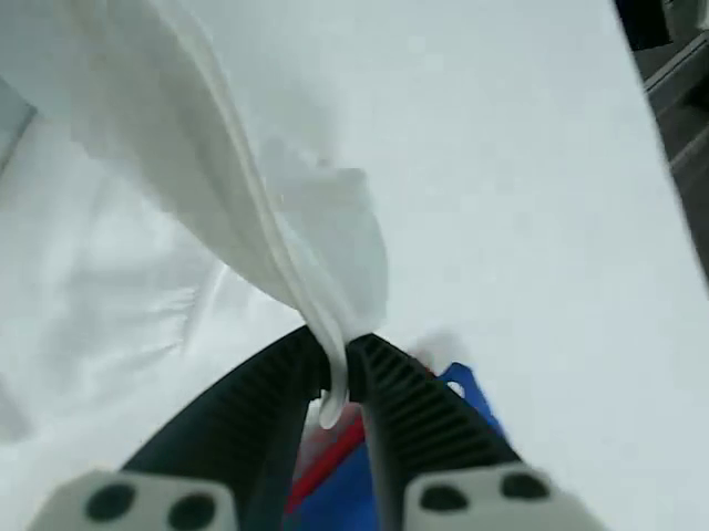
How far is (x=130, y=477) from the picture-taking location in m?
0.08

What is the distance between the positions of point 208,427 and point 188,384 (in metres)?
0.15

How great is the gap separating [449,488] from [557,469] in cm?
29.9

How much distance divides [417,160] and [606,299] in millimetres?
167

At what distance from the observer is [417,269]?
273 millimetres

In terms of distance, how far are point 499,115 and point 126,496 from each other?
0.853 feet

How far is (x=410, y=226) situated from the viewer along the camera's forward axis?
0.877 feet

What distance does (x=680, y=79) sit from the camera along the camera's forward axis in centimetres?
144.8

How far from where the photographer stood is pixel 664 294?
351 mm

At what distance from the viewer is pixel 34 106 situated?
194 mm

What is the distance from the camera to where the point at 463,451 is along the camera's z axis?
8.8 cm

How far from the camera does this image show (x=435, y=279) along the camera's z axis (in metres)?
0.28

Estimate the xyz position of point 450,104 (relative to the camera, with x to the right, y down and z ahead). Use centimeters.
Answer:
(4.6, -8.6, 26.5)

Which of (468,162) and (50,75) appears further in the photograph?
(468,162)

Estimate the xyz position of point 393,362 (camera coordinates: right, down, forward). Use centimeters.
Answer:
(0.7, 2.3, 11.7)

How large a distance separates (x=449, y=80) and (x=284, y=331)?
0.16 m

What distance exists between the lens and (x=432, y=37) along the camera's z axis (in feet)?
0.84

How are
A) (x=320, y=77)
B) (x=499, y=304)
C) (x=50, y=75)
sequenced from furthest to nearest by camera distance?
(x=499, y=304) > (x=320, y=77) > (x=50, y=75)

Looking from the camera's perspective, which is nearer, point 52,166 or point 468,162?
point 52,166

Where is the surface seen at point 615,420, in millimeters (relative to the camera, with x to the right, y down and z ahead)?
(175, 108, 349)

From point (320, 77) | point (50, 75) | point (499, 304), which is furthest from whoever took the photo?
point (499, 304)

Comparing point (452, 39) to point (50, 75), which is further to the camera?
point (452, 39)

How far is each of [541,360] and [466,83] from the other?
0.570 ft
